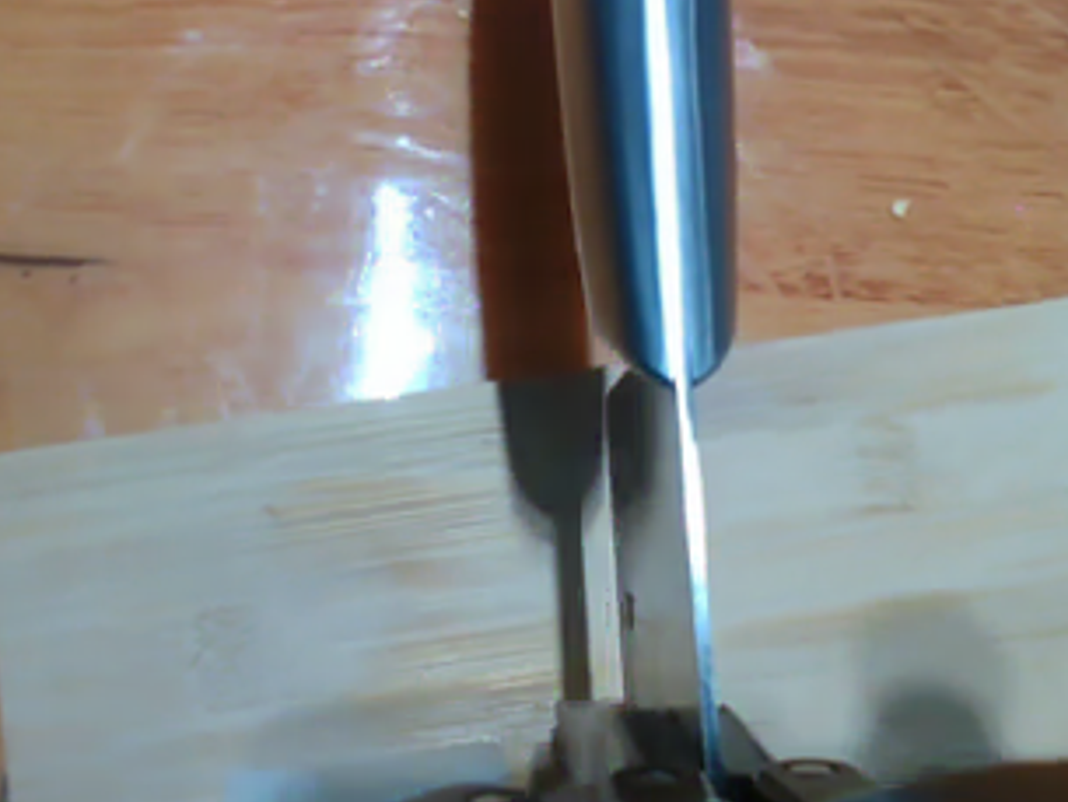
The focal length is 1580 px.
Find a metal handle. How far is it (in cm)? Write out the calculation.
Position in the image: (670, 222)
Edge pixels: (560, 69), (731, 60)
Apparent span = √((731 - 560)² + (69 - 60)²) = 171 px
Physical span ≈ 2.0 cm
Distance = focal length × physical span / apparent span = 1580 × 2.0 / 171 = 18.5 cm
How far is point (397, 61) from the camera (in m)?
0.33
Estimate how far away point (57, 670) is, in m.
0.30
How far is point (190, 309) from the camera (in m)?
0.33
